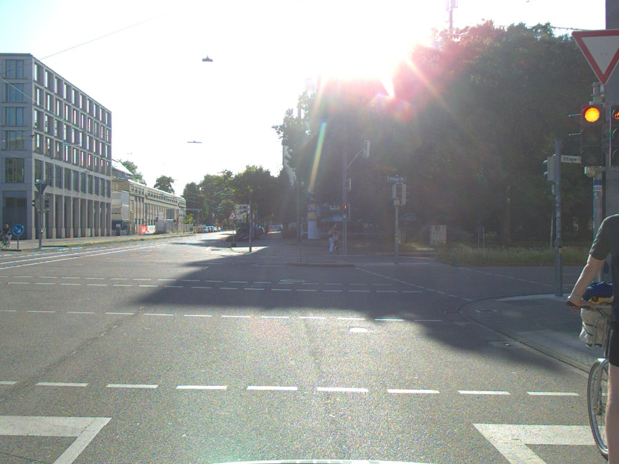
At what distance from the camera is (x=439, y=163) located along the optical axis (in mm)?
45494

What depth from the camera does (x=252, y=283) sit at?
17.9m

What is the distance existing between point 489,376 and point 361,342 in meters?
2.34

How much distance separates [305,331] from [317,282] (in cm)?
884

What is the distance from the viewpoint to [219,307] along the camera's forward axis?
491 inches

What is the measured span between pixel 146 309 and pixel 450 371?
22.4 ft

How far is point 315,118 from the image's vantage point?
164 feet

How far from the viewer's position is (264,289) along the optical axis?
16326 mm

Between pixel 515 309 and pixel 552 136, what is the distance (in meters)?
32.0

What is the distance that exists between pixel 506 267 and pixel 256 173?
181ft

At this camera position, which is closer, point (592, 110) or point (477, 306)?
point (592, 110)

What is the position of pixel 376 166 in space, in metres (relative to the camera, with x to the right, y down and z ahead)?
(4.68, -4.40, 43.93)

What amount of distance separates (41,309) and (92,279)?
6.59 meters

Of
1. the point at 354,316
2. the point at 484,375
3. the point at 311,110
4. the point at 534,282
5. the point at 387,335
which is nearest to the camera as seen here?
the point at 484,375

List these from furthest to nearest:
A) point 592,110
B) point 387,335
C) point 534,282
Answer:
point 534,282 > point 387,335 > point 592,110

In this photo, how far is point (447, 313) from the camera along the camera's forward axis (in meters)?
12.3

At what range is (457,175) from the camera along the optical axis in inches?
1672

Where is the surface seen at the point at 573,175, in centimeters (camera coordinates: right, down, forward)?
(1797, -364, 4283)

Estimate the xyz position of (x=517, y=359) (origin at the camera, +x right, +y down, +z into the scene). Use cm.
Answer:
(263, 154, 798)

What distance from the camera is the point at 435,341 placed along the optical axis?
922cm

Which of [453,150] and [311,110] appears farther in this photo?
[311,110]

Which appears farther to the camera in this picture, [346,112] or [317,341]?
[346,112]

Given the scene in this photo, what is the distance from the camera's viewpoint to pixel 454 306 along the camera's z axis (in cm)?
1345
